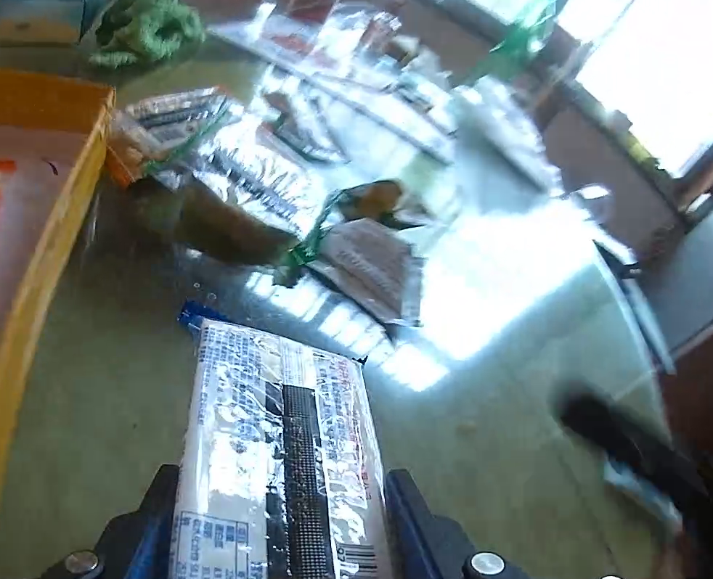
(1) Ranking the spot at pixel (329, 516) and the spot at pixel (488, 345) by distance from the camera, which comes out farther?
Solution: The spot at pixel (488, 345), I'd say.
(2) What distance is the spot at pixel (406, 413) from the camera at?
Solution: It's 0.258 metres away.
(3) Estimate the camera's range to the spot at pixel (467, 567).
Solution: 0.073 metres from the camera.
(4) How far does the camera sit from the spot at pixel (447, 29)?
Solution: Depth: 1.362 metres.
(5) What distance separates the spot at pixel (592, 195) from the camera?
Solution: Somewhere near 0.738 metres.
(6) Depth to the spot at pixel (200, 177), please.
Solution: 0.217 metres from the camera.
